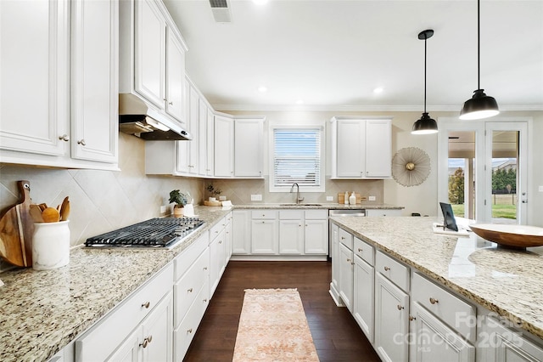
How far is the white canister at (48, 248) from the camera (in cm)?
101.6
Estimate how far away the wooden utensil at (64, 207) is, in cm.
111.2
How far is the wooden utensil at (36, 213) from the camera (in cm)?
105.4
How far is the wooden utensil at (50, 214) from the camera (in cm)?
103.5
